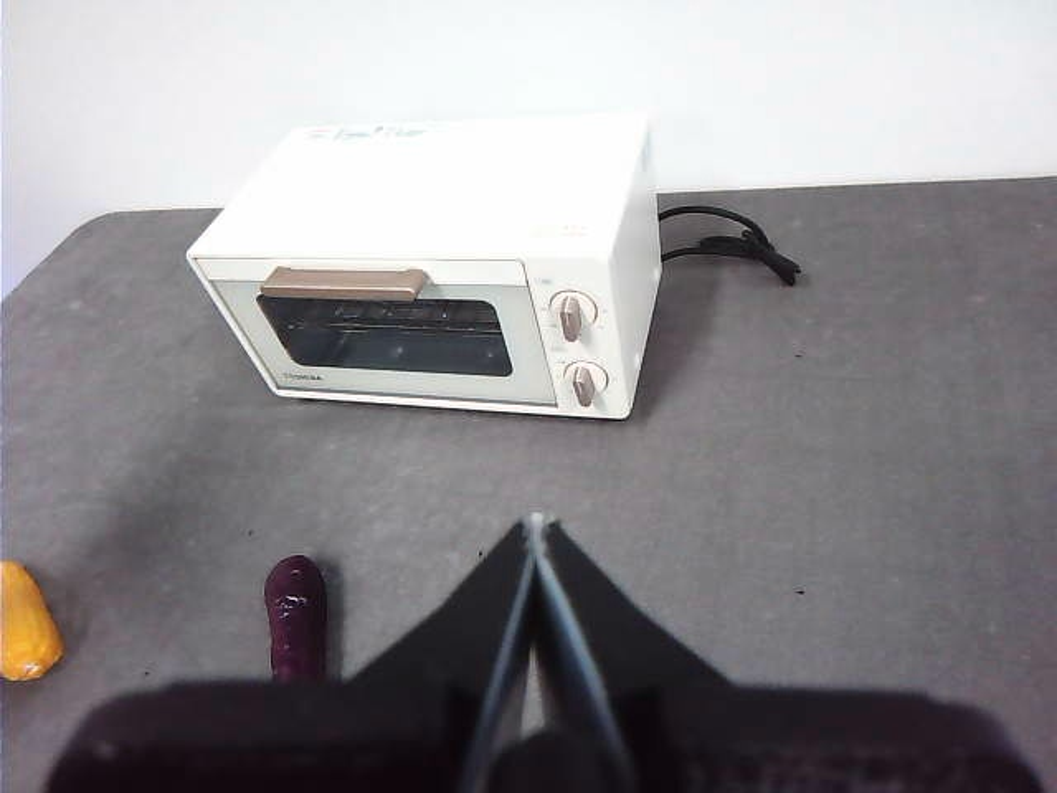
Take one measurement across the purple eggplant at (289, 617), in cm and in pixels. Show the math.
True size ≈ 4.1 cm
Opposite edges: (269, 619), (325, 616)
Size in pixels = √((325 - 269)² + (619 - 616)²) = 56 px
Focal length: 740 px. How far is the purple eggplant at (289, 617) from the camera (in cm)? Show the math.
Distance from the camera = focal length · true size / size in pixels = 740 · 4.1 / 56 = 54.2 cm
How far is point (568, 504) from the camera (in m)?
0.63
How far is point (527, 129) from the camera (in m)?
0.67
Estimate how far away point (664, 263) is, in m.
0.83
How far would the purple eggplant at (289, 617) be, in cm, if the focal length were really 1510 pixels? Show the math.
Distance from the camera = focal length · true size / size in pixels = 1510 · 4.1 / 56 = 110.6 cm
